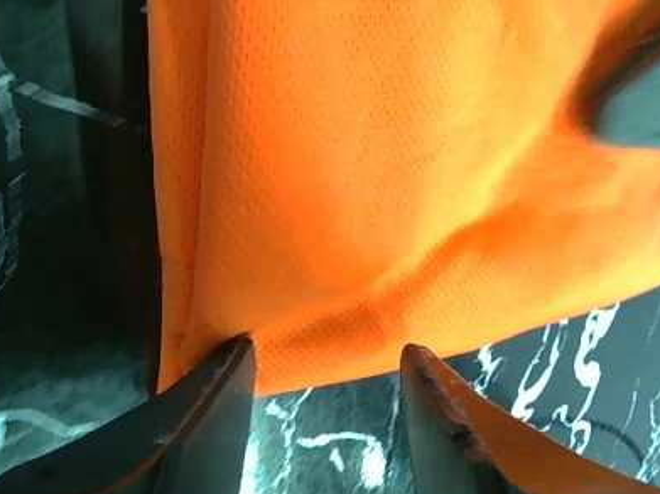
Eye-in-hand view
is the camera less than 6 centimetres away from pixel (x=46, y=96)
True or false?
false

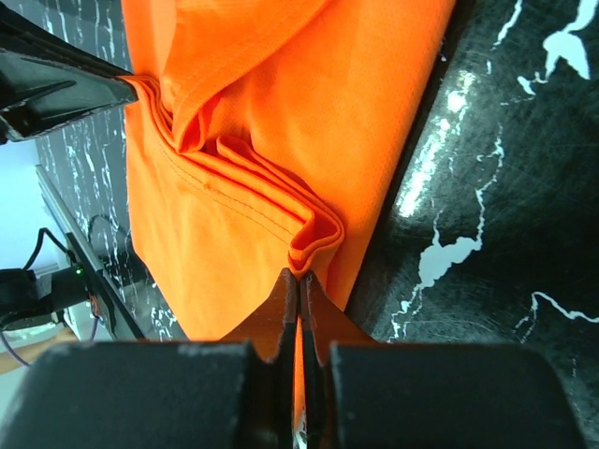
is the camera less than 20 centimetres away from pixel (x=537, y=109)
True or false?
true

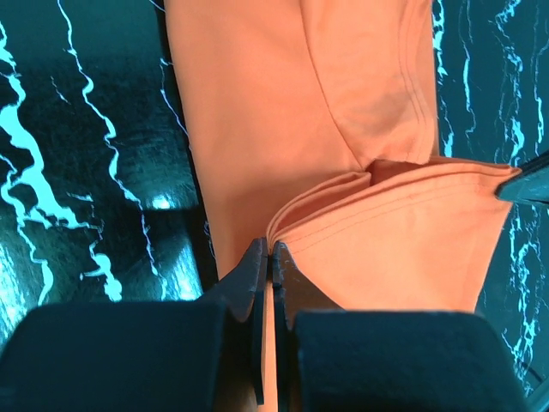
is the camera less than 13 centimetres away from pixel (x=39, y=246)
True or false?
false

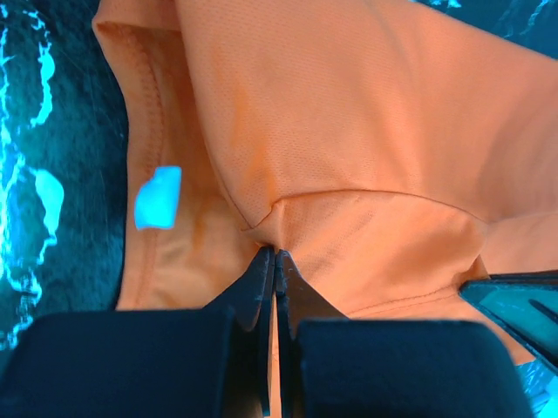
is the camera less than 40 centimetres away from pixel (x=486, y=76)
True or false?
true

